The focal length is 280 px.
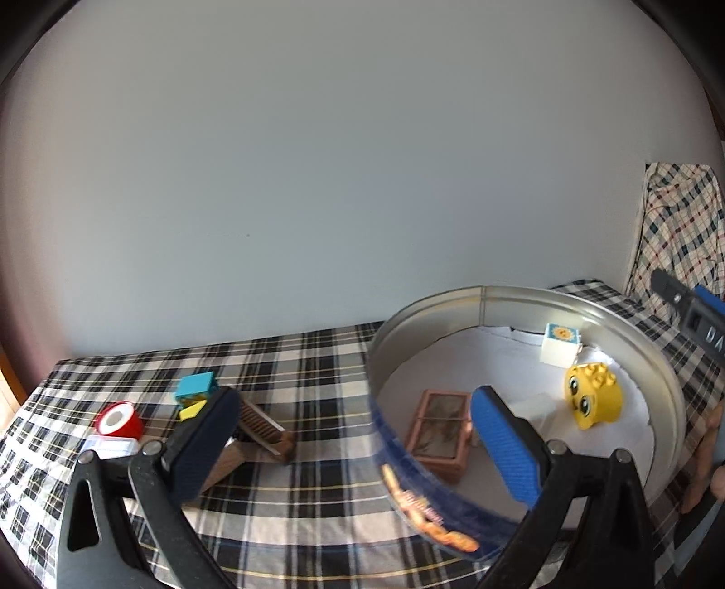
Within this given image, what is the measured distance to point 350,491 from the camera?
164 millimetres

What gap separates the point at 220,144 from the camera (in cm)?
27.5

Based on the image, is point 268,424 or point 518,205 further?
point 518,205

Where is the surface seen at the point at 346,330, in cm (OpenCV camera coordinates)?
(-1.3, 2.9, 38.1)

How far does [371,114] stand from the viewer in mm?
279

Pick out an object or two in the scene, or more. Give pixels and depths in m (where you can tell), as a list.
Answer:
- wooden comb (263,426): 0.203 m
- round metal tin (635,335)
- teal brick (195,388): 0.232 m
- red-and-white roll (118,420)
- small pink framed box (442,430): 0.171 m
- yellow face brick (594,400)

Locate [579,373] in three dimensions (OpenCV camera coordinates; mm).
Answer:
(182, 52, 168)

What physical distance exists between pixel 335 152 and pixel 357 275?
0.162 metres

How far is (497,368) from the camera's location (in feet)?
0.805

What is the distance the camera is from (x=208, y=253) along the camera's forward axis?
0.331 metres

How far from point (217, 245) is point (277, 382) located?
19.3 centimetres

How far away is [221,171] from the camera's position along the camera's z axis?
291 millimetres

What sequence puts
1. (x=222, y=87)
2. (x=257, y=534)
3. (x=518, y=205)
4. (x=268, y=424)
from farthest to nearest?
(x=518, y=205) → (x=222, y=87) → (x=268, y=424) → (x=257, y=534)

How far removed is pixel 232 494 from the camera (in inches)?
6.30

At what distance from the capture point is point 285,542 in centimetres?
12.7

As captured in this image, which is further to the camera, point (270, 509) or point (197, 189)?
point (197, 189)

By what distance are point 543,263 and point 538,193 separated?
0.392 ft

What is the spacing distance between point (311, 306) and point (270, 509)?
0.266 meters
